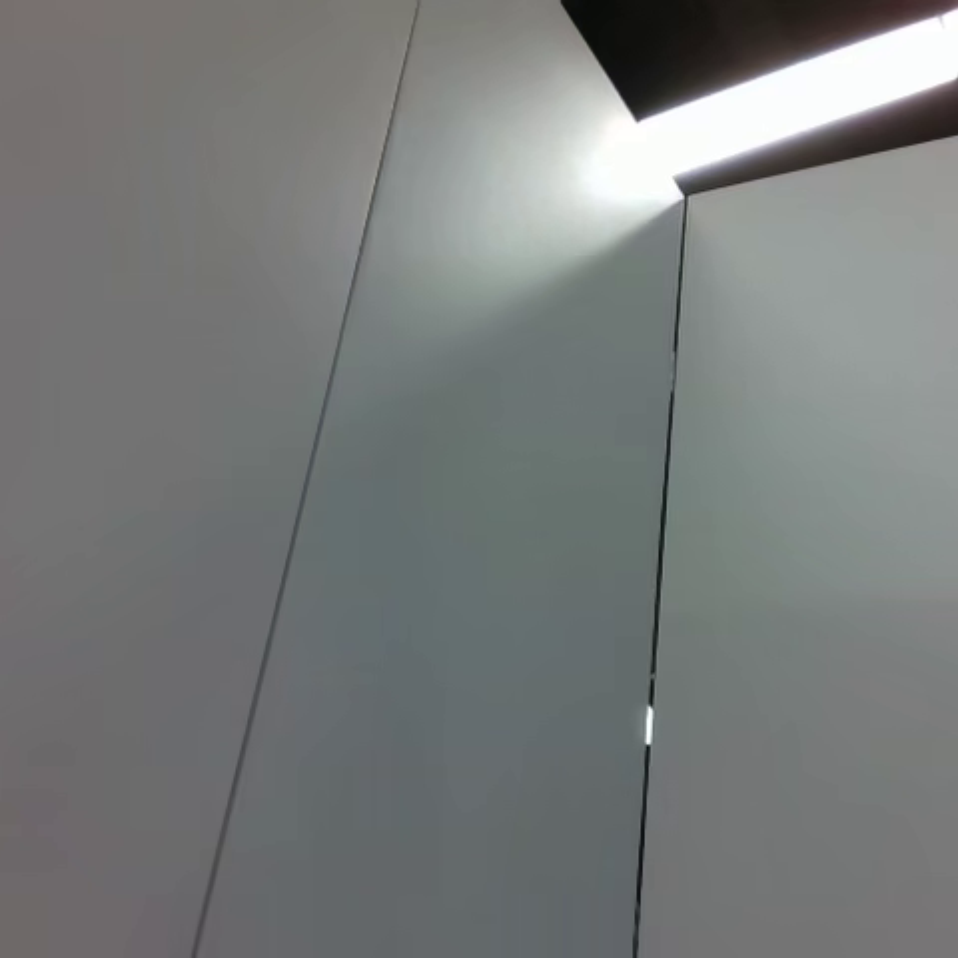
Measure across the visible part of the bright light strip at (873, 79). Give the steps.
Real size ~ 12.2 cm
Opposite edges: (861, 43), (882, 105)
Apparent size = sqrt((882 - 861)**2 + (105 - 43)**2) = 65 px
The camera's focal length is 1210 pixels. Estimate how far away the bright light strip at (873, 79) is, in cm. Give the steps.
Distance from the camera = focal length * real size / apparent size = 1210 * 12.2 / 65 = 227.1 cm
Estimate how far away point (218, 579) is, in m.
0.512
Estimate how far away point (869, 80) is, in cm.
231.6
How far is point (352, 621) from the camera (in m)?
0.591
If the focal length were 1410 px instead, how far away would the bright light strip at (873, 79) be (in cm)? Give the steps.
Distance from the camera = focal length * real size / apparent size = 1410 * 12.2 / 65 = 264.6 cm
